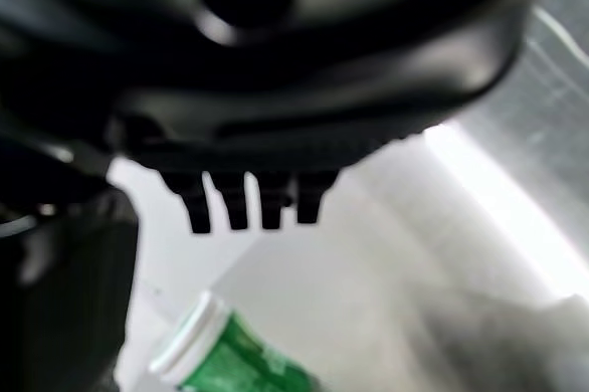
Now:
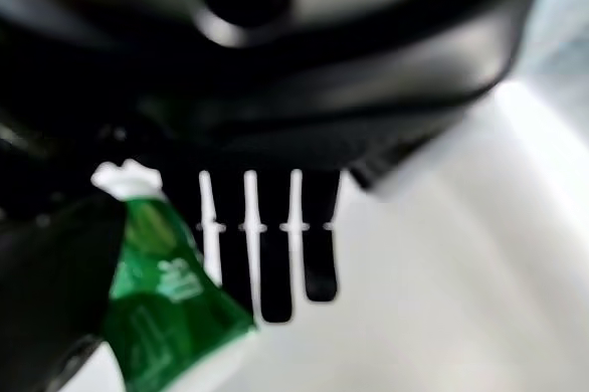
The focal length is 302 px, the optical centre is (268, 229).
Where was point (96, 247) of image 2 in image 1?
on the gripper
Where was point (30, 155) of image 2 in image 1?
on the gripper
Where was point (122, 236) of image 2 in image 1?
on the gripper
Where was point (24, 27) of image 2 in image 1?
on the gripper
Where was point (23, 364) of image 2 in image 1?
on the gripper
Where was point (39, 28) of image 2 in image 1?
on the gripper
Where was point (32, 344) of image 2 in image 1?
on the gripper
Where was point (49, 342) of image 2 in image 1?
on the gripper
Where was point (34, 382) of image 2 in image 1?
on the gripper
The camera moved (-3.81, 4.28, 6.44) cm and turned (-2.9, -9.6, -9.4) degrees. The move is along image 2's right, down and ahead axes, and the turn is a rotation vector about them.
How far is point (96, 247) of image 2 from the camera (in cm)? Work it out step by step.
Match in image 1: it moves with the camera, so can't triangulate
Depth ~ 7.5 cm
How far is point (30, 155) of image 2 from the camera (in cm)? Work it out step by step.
Match in image 1: it moves with the camera, so can't triangulate
Depth ~ 6.7 cm
